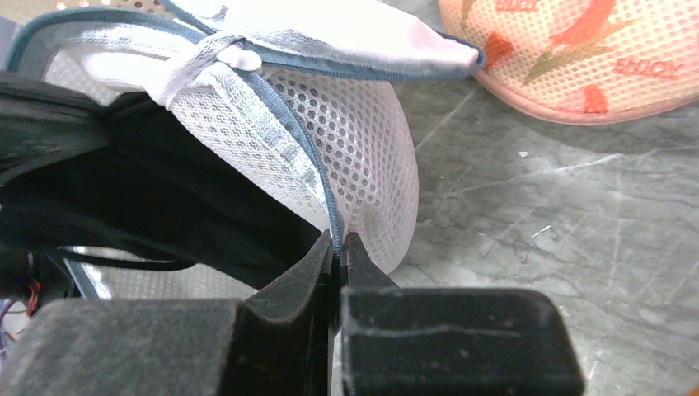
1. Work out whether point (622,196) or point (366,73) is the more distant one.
point (622,196)
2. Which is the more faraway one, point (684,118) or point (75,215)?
point (684,118)
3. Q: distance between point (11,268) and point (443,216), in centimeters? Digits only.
46.7
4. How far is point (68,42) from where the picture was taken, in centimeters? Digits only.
13.4
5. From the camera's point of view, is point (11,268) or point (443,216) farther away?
point (11,268)
